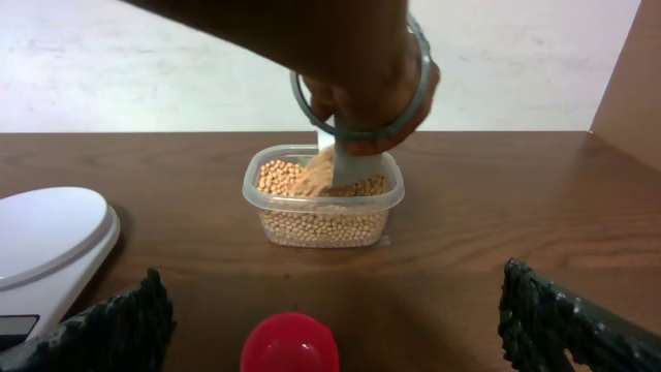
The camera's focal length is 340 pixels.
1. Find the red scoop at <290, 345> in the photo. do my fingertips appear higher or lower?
higher
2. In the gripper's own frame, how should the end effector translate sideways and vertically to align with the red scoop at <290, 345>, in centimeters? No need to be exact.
3 to the left and 13 down
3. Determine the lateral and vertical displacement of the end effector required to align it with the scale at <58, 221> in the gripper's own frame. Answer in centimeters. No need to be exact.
25 to the left and 9 down
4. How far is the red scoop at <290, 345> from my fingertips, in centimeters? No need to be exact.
17
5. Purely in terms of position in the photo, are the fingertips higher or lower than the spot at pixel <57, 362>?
higher
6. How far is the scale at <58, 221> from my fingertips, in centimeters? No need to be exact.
33
